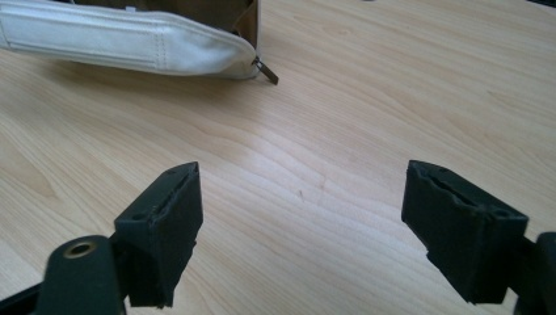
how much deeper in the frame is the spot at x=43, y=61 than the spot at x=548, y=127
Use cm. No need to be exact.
4 cm
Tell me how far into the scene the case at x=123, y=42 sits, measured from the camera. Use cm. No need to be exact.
19 cm
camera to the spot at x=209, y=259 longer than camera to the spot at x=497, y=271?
yes
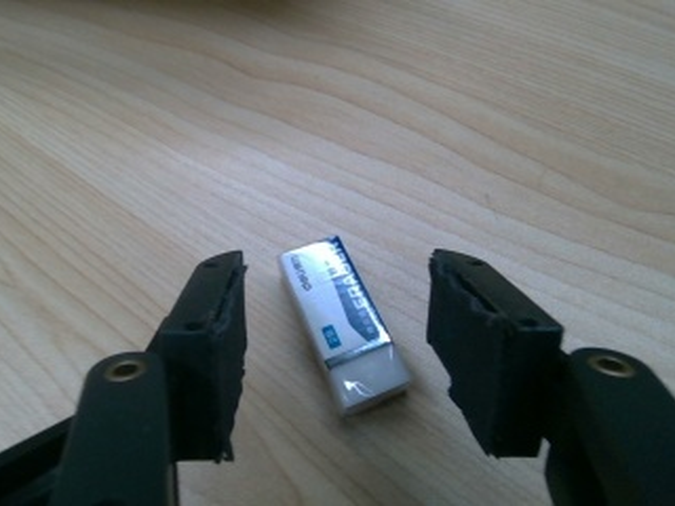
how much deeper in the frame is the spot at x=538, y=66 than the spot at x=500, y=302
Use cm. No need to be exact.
10 cm
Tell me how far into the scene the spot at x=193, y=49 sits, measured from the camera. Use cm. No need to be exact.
18 cm
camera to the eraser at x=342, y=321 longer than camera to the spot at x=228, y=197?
no
